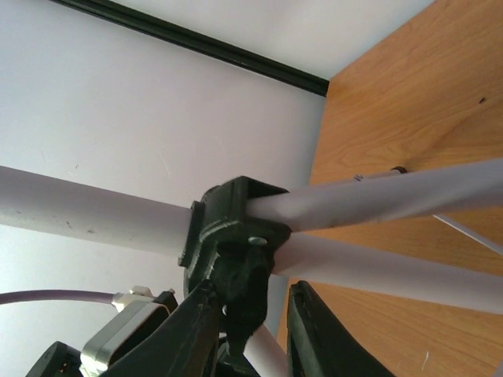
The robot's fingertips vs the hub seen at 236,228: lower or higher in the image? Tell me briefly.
In the image, the robot's fingertips appear lower than the hub seen at 236,228.
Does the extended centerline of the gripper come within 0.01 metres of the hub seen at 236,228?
No.
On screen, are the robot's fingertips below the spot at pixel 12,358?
No.
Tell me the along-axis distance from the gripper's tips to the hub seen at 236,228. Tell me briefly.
Close to 0.007 metres.
